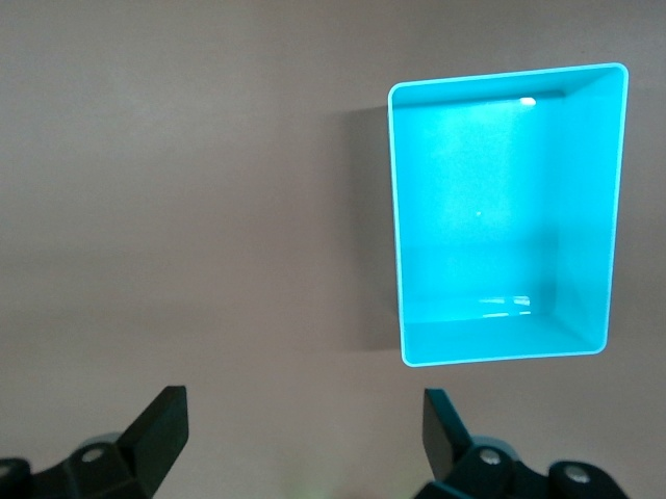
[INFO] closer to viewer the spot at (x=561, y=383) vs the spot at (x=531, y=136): the spot at (x=531, y=136)
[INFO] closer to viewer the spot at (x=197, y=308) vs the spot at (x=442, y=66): the spot at (x=442, y=66)
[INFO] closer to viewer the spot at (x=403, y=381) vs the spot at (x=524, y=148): the spot at (x=524, y=148)
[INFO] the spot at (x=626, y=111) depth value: 503 mm
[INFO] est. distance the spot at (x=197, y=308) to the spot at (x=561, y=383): 546 mm
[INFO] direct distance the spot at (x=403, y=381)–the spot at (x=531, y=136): 382 mm
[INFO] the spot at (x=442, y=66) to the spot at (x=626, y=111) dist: 241 mm
